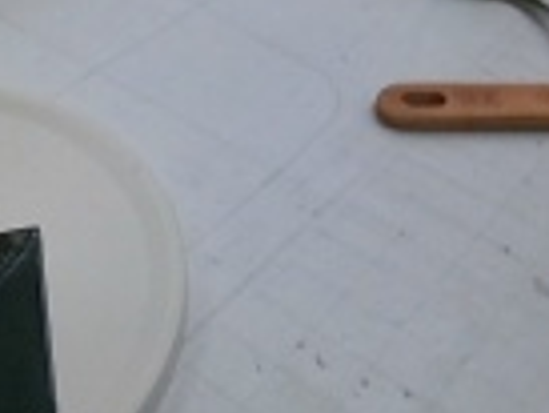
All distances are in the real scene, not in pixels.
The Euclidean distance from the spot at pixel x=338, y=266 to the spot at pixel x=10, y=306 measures 23 centimeters.
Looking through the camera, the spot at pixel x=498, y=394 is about 28 centimeters away.
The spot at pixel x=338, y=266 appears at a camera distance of 32 centimeters.
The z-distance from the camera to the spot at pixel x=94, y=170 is 33 centimeters.
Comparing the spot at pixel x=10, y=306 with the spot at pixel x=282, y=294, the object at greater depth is the spot at pixel x=282, y=294.
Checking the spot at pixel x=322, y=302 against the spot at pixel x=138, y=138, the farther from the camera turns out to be the spot at pixel x=138, y=138.
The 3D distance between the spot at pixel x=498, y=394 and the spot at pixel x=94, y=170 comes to 17 centimeters.
